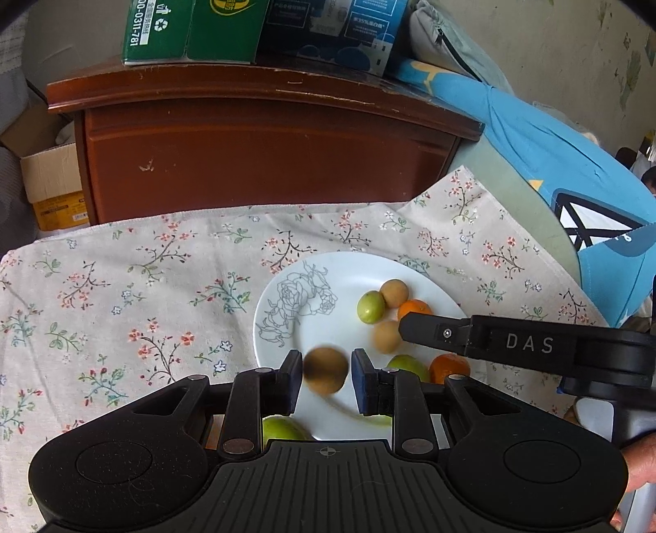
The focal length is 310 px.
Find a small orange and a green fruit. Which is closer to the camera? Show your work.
Small orange: pixel (445, 365), depth ≈ 22.1 cm
Green fruit: pixel (372, 302), depth ≈ 25.6 cm
Depths: 22.1 < 25.6
Closer to the camera: small orange
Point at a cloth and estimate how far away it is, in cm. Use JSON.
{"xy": [110, 313], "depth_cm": 20.5}
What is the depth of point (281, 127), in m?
0.267
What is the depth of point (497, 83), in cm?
36.6
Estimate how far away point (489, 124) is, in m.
0.338
